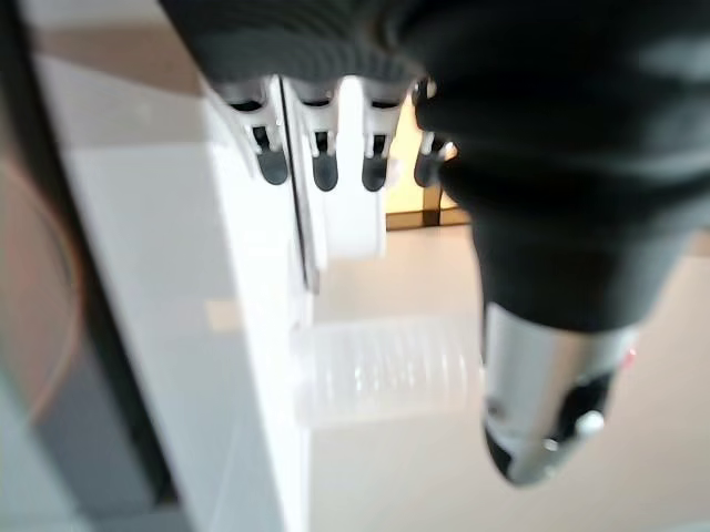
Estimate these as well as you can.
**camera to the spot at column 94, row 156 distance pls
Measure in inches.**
Depth: 4.0 inches.

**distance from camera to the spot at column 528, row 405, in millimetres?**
Its depth is about 80 millimetres.

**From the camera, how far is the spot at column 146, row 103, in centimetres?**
About 9.8 centimetres.

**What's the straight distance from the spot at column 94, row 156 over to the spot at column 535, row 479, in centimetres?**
Looks like 15.3 centimetres.

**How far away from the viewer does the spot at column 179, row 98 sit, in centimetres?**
It's roughly 9.8 centimetres from the lens.

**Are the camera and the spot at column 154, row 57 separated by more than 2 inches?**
Yes

